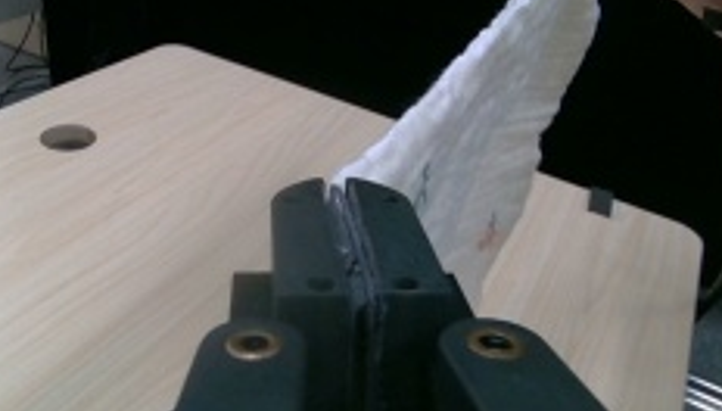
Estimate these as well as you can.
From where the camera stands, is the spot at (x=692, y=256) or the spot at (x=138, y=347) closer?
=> Checking the spot at (x=692, y=256) against the spot at (x=138, y=347), the one with less depth is the spot at (x=138, y=347).
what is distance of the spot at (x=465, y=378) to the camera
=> The spot at (x=465, y=378) is at a depth of 68 mm.
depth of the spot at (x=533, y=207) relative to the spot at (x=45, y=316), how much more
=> The additional distance from the camera to the spot at (x=533, y=207), beyond the spot at (x=45, y=316), is 212 mm.
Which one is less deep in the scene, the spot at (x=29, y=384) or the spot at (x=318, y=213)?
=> When the spot at (x=29, y=384) and the spot at (x=318, y=213) are compared by distance to the camera, the closer is the spot at (x=318, y=213).
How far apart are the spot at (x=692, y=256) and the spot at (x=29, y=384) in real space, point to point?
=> Going straight from the spot at (x=692, y=256) to the spot at (x=29, y=384) covers 514 mm.
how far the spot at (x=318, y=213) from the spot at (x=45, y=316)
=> In the real scene, the spot at (x=318, y=213) and the spot at (x=45, y=316) are separated by 360 mm, point to point.
